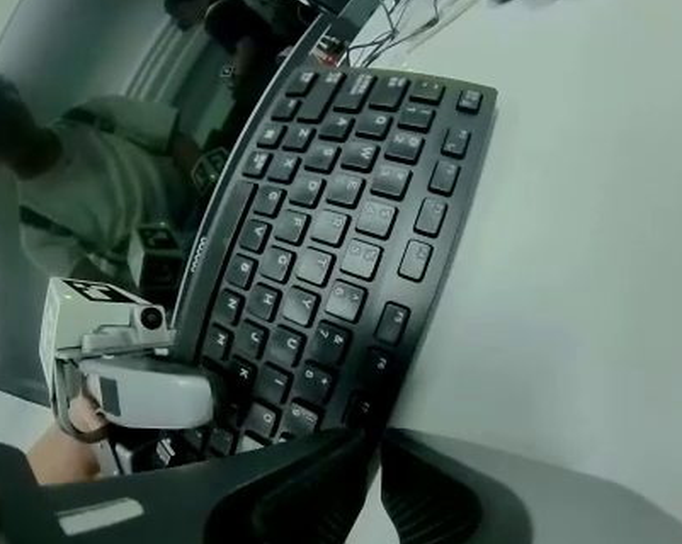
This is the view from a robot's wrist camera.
> From this vantage point, how far off is the keys at (337, 232)?
13.0 cm
> What distance separates the spot at (443, 328) from the camera?
10.9 cm
> Let me know the depth of the spot at (366, 266).
12.3 cm
> Next, the distance between the spot at (443, 328) and the spot at (405, 252).
4.0 cm
> Between the keys at (337, 232) and the spot at (349, 374), how far is it?
7.0 cm
> How far off is the spot at (349, 374) from whoever took this picture?
11.3 cm
> So how far away from us is the spot at (385, 121) in this picture?
13.2 cm
